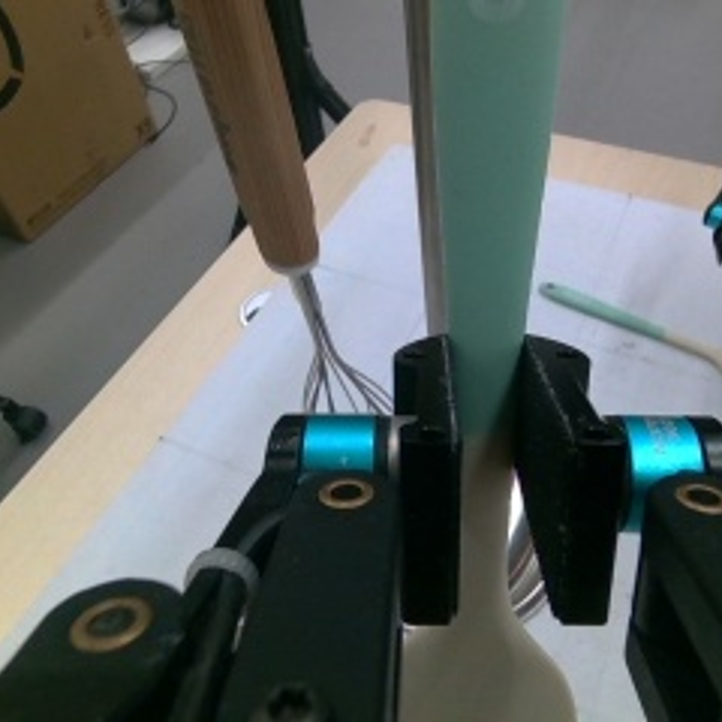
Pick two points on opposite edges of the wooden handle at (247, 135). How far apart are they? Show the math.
Real size ≈ 1.7 cm
Edges: (221, 143), (293, 122)
Size in pixels = sqrt((293 - 221)^2 + (143 - 122)^2) = 75 px
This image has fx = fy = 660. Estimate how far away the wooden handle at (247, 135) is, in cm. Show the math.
Depth = focal length * real size / size in pixels = 660 * 1.7 / 75 = 15.0 cm
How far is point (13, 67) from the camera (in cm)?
141.1
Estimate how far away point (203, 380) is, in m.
0.51
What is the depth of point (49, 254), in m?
1.55
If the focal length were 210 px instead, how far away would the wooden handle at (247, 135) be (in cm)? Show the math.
Depth = focal length * real size / size in pixels = 210 * 1.7 / 75 = 4.8 cm
